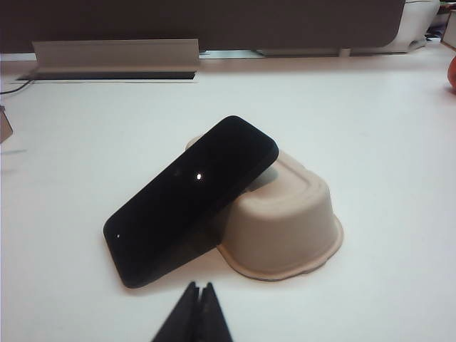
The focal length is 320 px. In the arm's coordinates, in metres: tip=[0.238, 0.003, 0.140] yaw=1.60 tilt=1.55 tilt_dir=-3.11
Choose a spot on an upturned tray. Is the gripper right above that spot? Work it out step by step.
Upturned tray: pixel (285, 217)
Where the gripper would land: below the picture
Offset right in the picture ≈ 0.045 m
Offset up in the picture ≈ 0.125 m
Picture right, in the arm's axes = (cos(yaw), sin(yaw)) = (cos(1.60), sin(1.60)) = (-0.029, 1.000)
Picture up, in the arm's axes = (-sin(yaw), cos(yaw)) = (-1.000, -0.029)
Move = offset right × picture right + offset up × picture up = 0.045 × (-0.029, 1.000) + 0.125 × (-1.000, -0.029) = (-0.126, 0.041) m
New position = tip + move = (0.238, 0.003) + (-0.126, 0.041) = (0.112, 0.044) m
Length of the move = √((-0.126)² + 0.041²) = 0.133 m
Lined up (within 0.02 m)? 0.133 ≥ 0.02, so no
